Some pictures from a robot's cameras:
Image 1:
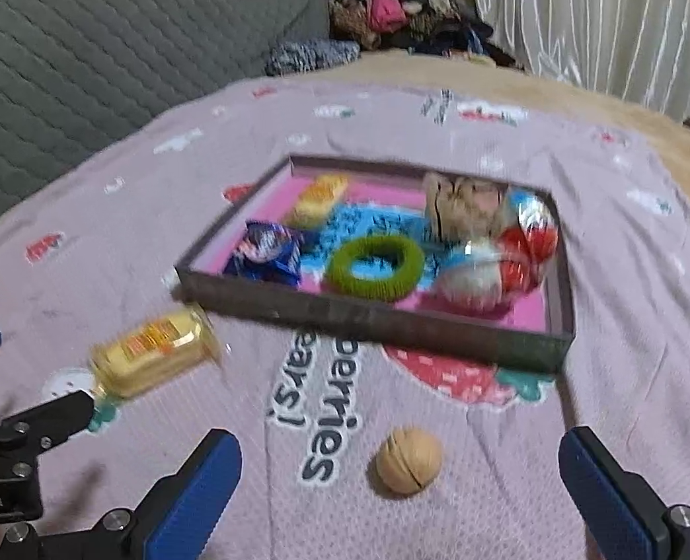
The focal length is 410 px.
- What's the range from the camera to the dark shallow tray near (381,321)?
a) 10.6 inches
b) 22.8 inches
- a) 10.6 inches
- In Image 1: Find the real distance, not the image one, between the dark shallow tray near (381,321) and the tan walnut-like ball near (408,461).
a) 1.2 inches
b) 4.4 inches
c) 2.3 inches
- b) 4.4 inches
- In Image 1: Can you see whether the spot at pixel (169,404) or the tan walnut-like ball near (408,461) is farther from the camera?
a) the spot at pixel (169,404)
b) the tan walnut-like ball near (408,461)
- a) the spot at pixel (169,404)
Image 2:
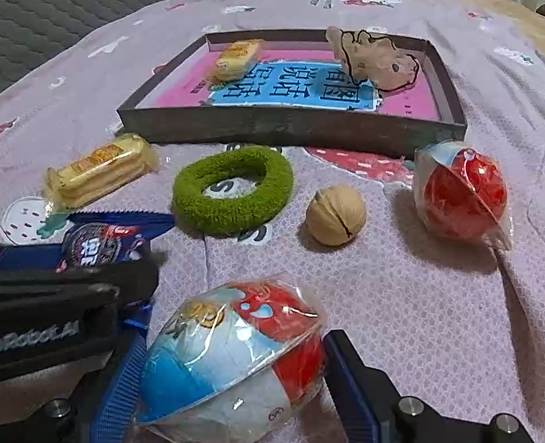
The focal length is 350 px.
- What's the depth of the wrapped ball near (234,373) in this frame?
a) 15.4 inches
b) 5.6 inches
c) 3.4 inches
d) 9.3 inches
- c) 3.4 inches
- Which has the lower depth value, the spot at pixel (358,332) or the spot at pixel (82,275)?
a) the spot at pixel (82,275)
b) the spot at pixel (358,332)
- a) the spot at pixel (82,275)
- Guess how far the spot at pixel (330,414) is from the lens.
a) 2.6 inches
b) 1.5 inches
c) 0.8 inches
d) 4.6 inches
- d) 4.6 inches
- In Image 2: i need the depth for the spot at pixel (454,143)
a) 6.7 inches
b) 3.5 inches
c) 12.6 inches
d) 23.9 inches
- a) 6.7 inches
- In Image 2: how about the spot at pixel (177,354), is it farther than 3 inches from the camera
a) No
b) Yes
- b) Yes
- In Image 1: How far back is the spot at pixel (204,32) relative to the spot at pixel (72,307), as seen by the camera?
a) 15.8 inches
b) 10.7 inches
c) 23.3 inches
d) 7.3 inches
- c) 23.3 inches
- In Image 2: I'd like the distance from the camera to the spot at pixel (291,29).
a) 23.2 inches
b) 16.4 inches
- b) 16.4 inches
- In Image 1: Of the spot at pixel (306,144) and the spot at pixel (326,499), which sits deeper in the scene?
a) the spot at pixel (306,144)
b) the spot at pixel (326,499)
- a) the spot at pixel (306,144)
